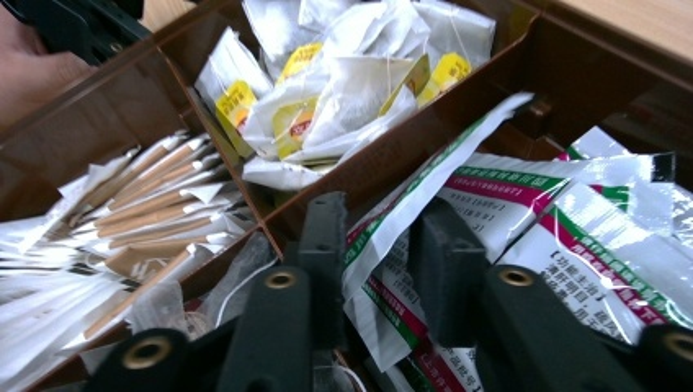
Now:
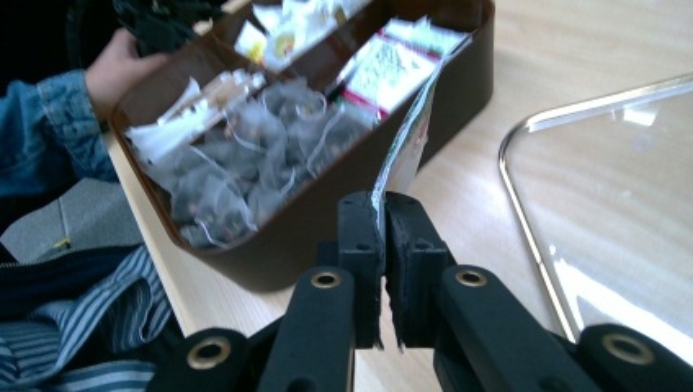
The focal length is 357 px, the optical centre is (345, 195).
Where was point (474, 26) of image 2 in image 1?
out of view
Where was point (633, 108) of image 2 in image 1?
out of view
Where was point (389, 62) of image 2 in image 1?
hidden
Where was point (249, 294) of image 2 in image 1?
out of view
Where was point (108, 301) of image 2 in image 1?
out of view
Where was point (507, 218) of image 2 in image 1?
out of view
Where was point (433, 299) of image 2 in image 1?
on the gripper
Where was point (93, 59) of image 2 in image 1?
out of view
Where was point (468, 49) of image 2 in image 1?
out of view
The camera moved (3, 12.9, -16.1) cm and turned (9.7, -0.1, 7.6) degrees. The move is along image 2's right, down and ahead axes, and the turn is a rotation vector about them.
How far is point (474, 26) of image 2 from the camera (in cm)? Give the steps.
In image 1: out of view, so can't triangulate
Estimated depth ≈ 25.6 cm
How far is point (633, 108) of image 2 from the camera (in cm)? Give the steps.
In image 1: out of view, so can't triangulate
Estimated depth ≈ 22.2 cm
